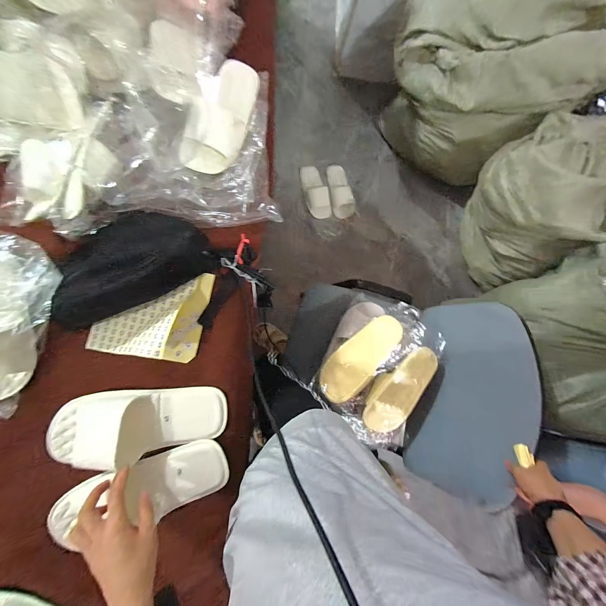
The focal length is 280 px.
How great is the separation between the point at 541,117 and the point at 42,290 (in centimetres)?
156.7

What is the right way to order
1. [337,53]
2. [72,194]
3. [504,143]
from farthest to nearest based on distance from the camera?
[337,53] > [504,143] > [72,194]

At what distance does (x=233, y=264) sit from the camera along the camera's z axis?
1.668ft

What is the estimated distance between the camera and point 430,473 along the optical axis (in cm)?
72.9

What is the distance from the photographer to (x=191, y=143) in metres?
0.50

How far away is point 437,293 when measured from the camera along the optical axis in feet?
4.54

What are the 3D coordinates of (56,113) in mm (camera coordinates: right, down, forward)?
(-388, -298, 432)

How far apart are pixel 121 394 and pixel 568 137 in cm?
150.1

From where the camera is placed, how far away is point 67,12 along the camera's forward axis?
41.9 centimetres

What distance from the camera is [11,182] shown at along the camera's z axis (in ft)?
1.39

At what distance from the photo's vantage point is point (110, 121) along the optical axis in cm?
45.2

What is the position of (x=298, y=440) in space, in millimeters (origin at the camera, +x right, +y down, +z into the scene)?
(-7, 215, 430)

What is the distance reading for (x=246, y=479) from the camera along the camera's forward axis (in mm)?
445

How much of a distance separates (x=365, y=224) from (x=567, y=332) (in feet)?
2.88

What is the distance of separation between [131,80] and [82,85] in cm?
7.9

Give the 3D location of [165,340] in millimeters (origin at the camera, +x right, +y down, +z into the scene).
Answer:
(-229, 62, 459)

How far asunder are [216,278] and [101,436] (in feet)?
1.08

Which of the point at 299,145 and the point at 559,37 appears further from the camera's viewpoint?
the point at 299,145

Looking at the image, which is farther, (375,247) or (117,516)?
(375,247)

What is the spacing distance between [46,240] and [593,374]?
1.17m

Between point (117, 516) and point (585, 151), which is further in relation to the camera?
point (585, 151)

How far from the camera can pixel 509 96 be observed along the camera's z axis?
100.2 cm

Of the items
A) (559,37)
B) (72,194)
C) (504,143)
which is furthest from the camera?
(504,143)
